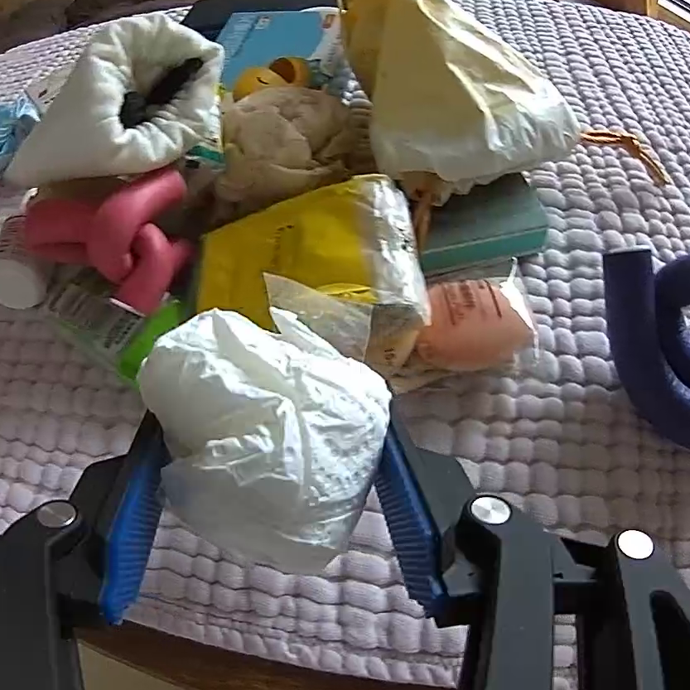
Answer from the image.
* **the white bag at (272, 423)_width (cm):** 4.9
